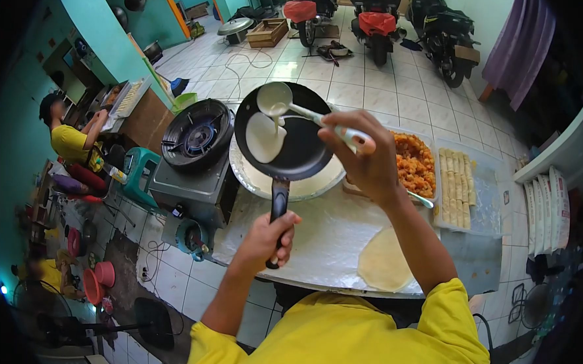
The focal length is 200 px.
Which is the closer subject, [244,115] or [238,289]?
[238,289]

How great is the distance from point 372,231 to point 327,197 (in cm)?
15.3

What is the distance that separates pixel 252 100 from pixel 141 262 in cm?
162.3

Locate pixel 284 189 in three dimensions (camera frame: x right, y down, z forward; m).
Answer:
(-0.013, 0.015, 0.371)

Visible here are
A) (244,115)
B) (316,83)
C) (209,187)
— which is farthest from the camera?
(316,83)

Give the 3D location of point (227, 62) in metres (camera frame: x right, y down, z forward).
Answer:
(-0.784, -1.457, 2.056)

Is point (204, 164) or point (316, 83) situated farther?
point (316, 83)

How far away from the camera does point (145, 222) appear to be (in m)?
1.393

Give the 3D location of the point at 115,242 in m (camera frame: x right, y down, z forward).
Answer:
(-1.747, 0.590, 1.356)

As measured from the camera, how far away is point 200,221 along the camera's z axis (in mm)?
518

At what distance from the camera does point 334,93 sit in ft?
5.245

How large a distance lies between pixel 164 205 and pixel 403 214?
634mm

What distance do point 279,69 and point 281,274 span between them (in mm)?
4576

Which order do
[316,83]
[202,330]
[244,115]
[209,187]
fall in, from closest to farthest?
[202,330] < [244,115] < [209,187] < [316,83]

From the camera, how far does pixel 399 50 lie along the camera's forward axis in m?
1.838

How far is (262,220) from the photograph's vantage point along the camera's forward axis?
33.2cm

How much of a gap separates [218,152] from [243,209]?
178mm

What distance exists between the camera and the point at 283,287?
55.6 centimetres

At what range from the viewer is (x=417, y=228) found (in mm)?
244

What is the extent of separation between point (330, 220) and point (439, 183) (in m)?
0.319

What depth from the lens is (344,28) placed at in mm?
2196

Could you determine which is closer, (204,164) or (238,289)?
(238,289)

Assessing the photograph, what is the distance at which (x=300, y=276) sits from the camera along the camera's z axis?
0.466 meters
